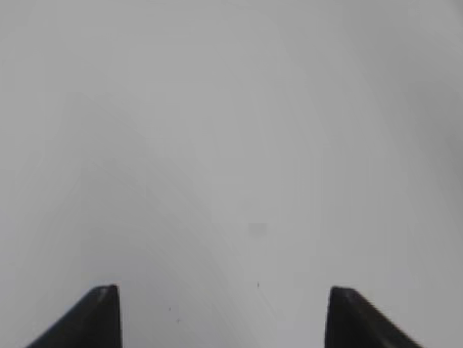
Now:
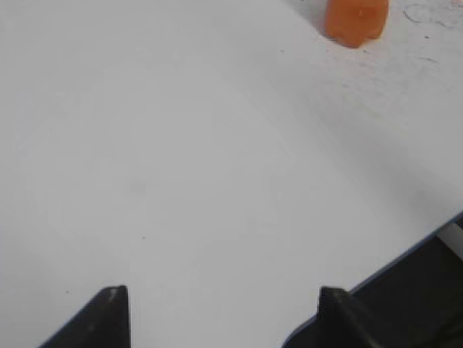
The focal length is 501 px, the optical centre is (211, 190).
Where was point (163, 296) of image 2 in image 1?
out of view
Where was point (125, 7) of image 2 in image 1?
[289, 8]
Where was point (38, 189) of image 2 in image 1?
[169, 212]
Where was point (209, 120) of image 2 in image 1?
[351, 173]
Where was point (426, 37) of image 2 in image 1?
out of view
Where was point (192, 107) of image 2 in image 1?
[337, 153]
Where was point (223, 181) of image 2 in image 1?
[352, 251]
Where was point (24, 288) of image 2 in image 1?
[143, 315]
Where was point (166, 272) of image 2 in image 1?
[274, 338]
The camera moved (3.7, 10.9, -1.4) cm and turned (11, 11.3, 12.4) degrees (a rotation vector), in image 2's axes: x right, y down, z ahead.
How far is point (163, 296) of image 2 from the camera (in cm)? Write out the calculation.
In image 1: out of view, so can't triangulate
Depth by eye ≈ 33.7 cm
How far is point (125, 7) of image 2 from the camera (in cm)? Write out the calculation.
In image 1: (289, 8)
Lens distortion: small
Corrected for the turn = (289, 8) rotated by (-11, -11.3, -12.4) degrees = (160, 110)
Shift in y = 110 - 7 = 103 px
Pixels from centre = 110 - 190 = -80 px
Depth = (focal length × move down - pixels from centre × move ahead) / shift = (501 × 10.9 - (-80) × (-1.4)) / 103 = (5460.9 - 112) / 103 = 5348.9 / 103 = 51.9 cm
